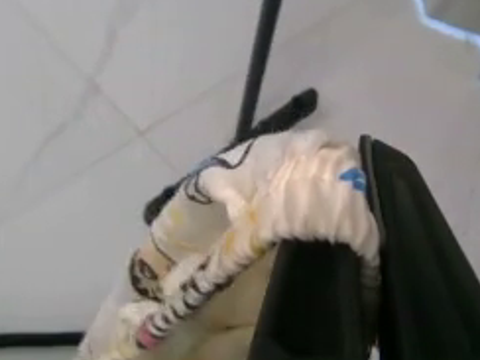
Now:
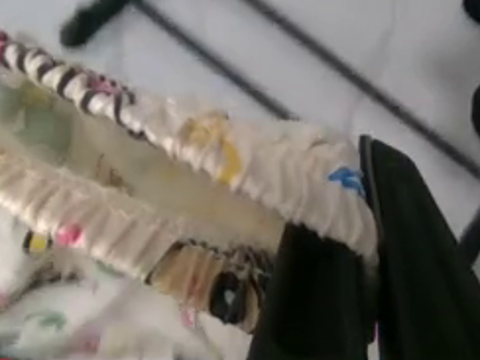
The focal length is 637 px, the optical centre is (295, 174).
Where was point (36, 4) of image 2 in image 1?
[126, 177]
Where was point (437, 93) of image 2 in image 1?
out of view
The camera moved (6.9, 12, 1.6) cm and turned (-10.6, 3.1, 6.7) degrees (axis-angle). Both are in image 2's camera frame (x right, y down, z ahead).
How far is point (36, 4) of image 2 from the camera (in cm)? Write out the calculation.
In image 1: (126, 177)
Lens distortion: small
Without the rotation = (126, 177) rotated by (10.6, -3.1, -6.7) degrees = (80, 80)
Disparity in y = 80 - 4 = 76 px
Pixels from centre = 80 - 174 = -94 px
Depth = (focal length * move down - pixels from centre * move ahead) / disparity = (637 * 12 - (-94) * 1.6) / 76 = (7644 - (-150.4)) / 76 = 7794.4 / 76 = 102.6 cm
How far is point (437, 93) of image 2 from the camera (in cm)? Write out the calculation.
In image 1: out of view, so can't triangulate
Depth ≈ 111.1 cm
